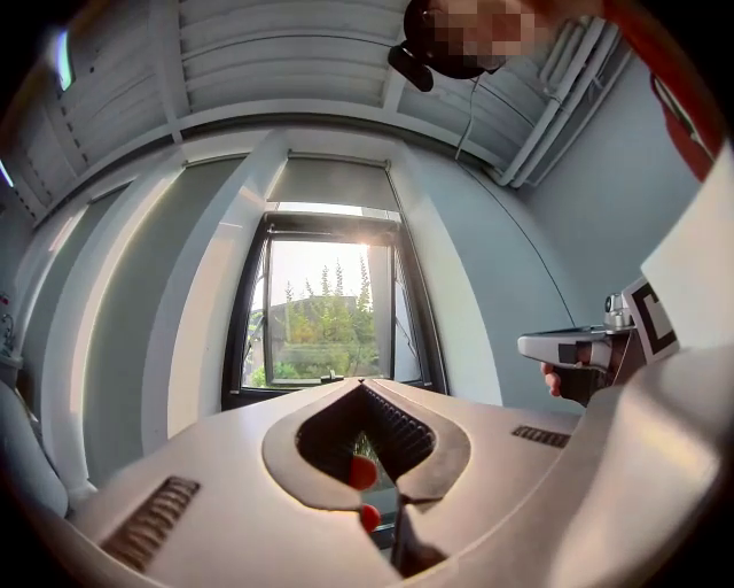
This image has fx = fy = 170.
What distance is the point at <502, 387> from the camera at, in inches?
13.6

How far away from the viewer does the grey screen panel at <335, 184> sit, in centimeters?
92.0

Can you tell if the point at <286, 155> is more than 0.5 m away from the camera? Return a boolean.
true

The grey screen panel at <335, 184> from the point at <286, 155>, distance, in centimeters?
46.9

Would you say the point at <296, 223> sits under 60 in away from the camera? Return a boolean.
true

